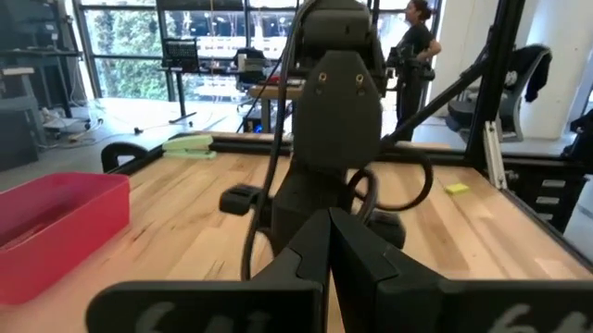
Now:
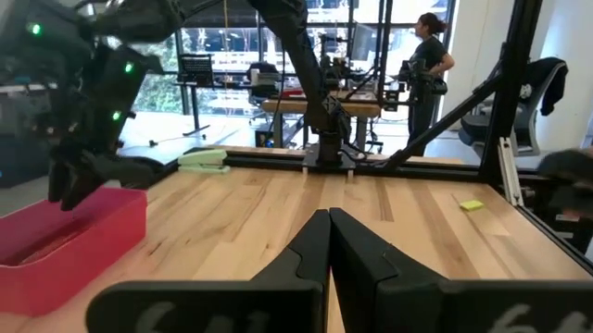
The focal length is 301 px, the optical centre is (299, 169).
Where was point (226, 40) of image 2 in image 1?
[212, 24]
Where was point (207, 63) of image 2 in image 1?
[192, 48]
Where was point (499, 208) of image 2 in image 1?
[484, 191]
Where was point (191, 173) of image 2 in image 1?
[176, 159]
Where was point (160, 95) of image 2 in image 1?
[145, 82]
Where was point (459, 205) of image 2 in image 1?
[444, 189]
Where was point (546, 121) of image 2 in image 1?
[529, 108]
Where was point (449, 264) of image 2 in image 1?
[435, 245]
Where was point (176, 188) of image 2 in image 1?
[161, 174]
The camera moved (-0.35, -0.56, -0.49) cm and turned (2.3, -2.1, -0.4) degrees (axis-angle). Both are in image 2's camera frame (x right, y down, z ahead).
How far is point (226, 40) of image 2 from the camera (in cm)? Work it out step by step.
Match in image 1: (212, 24)
Lens distortion: small
With the camera's turn undone = (212, 24) rotated by (-2.3, 2.1, 0.4) degrees = (226, 39)
Disparity in y = 39 − 40 = -1 px, too small to triangulate
Estimated depth ≈ 413.2 cm
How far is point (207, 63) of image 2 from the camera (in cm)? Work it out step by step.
Match in image 1: (192, 48)
Lens distortion: small
With the camera's turn undone = (192, 48) rotated by (-2.3, 2.1, 0.4) degrees = (207, 62)
Disparity in y = 62 − 63 = -1 px, too small to triangulate
Estimated depth ≈ 385.8 cm
